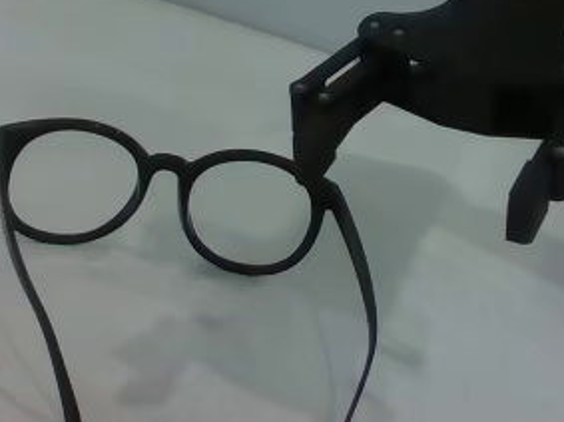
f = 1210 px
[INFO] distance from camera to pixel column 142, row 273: 507 mm.
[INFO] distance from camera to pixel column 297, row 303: 519 mm.
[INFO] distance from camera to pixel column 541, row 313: 575 mm.
